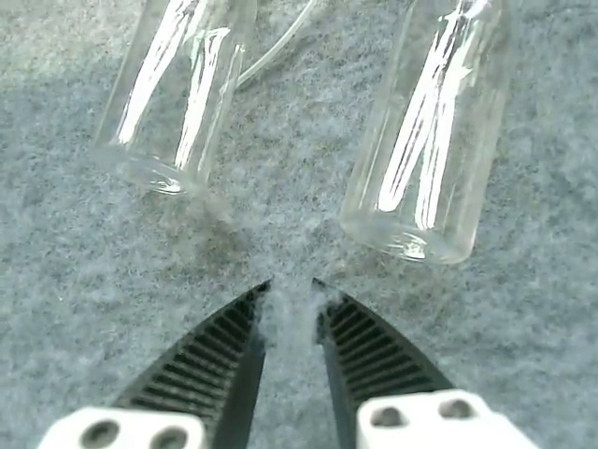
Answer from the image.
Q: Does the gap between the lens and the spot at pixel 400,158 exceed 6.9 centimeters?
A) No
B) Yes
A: B
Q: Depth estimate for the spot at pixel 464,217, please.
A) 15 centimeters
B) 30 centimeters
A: A
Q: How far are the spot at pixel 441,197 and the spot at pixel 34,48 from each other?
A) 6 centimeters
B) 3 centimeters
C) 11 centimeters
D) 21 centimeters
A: D
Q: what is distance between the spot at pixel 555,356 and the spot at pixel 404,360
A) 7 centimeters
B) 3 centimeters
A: A
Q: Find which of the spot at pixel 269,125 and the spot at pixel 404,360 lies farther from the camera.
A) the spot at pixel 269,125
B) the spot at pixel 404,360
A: A
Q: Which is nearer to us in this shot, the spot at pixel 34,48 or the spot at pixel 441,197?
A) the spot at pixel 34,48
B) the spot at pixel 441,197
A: B
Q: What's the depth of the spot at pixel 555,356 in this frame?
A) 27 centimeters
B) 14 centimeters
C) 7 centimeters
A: B
